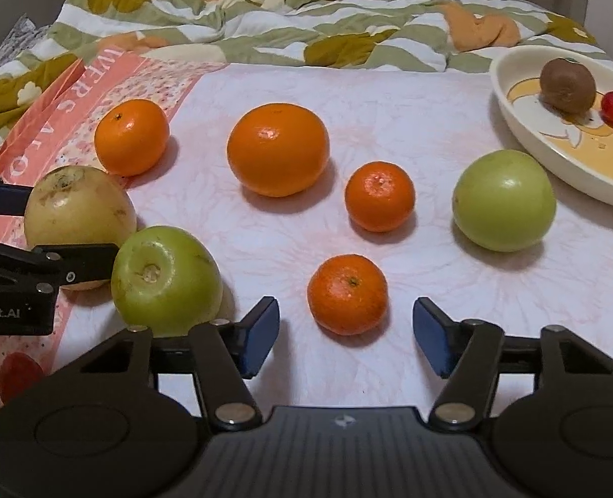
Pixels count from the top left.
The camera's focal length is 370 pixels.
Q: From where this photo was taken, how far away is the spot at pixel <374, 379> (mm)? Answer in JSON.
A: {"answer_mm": 159}
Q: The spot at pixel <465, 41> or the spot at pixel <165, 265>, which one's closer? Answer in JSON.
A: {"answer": "spot at pixel <165, 265>"}
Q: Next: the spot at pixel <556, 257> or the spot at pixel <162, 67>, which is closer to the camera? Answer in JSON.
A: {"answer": "spot at pixel <556, 257>"}
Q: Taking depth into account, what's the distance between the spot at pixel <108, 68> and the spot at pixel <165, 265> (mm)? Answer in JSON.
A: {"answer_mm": 362}
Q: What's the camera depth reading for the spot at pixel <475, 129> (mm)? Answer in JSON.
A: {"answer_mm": 246}
